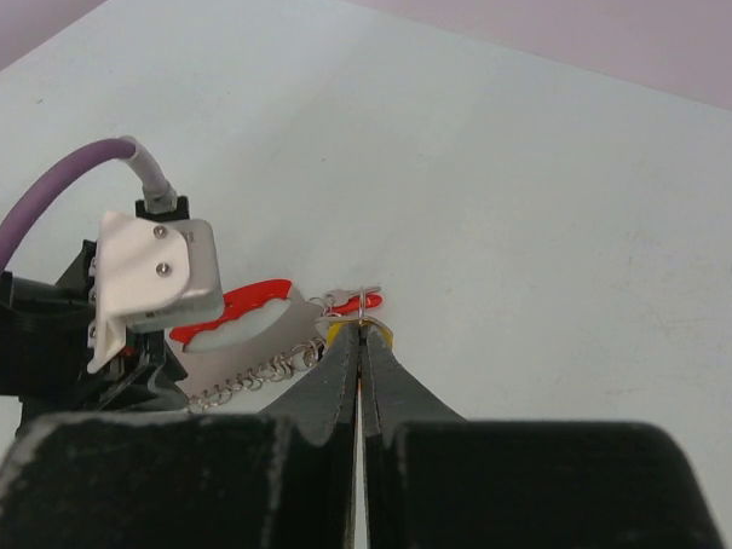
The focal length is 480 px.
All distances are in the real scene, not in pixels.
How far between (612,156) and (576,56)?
0.504 ft

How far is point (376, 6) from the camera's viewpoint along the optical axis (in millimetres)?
667

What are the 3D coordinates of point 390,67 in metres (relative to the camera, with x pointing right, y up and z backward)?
(0.031, 0.267, -0.609)

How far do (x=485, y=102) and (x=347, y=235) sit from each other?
250mm

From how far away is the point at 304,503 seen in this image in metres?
0.046

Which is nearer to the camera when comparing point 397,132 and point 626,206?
point 626,206

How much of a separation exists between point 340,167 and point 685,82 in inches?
16.07

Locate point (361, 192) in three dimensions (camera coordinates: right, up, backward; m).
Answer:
(-0.005, 0.086, -0.503)

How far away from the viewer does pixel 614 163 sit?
0.511 m

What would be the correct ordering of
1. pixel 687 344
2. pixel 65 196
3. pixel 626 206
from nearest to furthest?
pixel 687 344
pixel 626 206
pixel 65 196

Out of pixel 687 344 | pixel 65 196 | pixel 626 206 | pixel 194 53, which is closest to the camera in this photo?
pixel 687 344

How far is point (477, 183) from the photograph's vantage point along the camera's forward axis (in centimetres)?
50.4

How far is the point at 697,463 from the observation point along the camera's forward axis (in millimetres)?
354

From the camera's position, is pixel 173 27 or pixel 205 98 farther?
pixel 173 27

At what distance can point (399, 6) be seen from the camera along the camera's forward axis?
649mm

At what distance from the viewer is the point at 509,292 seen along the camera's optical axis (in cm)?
43.6

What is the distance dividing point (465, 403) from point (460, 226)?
178mm

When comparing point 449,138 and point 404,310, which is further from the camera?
point 449,138

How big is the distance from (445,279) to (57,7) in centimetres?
72.7

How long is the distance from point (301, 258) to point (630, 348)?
30.7 cm

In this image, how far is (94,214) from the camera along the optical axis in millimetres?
503

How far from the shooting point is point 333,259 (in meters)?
0.462

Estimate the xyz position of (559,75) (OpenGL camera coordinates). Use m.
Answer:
(0.239, 0.246, -0.585)
